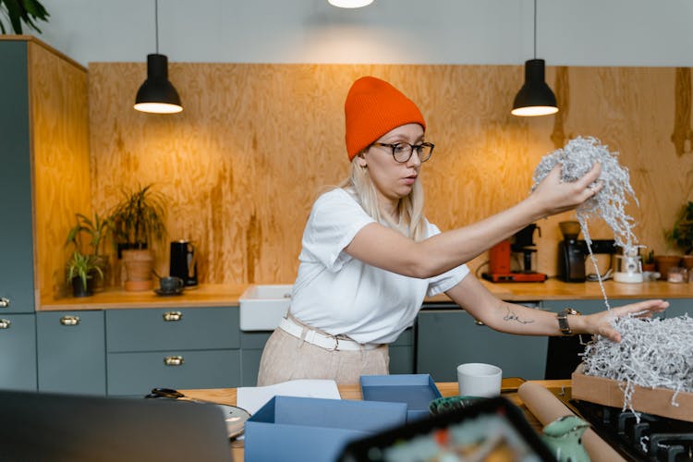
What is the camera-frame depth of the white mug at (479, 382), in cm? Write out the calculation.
Opposite edges: (457, 379), (502, 379)
Actual size across the view ≈ 10.4 cm
Apparent size = 502 - 457 = 45 px
Focal length ≈ 540 px
Distance from the camera = focal length * actual size / apparent size = 540 * 10.4 / 45 = 124.8 cm
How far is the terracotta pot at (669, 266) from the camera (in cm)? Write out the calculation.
Opposite edges: (654, 261), (681, 261)
Actual size across the view ≈ 17.3 cm
Apparent size = 681 - 654 = 27 px
Distance from the camera = focal length * actual size / apparent size = 540 * 17.3 / 27 = 346.0 cm
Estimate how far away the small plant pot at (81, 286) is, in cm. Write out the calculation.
Opposite edges: (71, 285), (94, 285)
Actual size across the view ≈ 12.5 cm
Apparent size = 94 - 71 = 23 px
Distance from the camera = focal length * actual size / apparent size = 540 * 12.5 / 23 = 293.5 cm
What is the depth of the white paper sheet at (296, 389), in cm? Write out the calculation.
Opposite edges: (236, 403), (339, 390)
Actual size across the view ≈ 25.8 cm
Apparent size = sqrt((339 - 236)^2 + (403 - 390)^2) = 104 px
Distance from the camera = focal length * actual size / apparent size = 540 * 25.8 / 104 = 134.0 cm
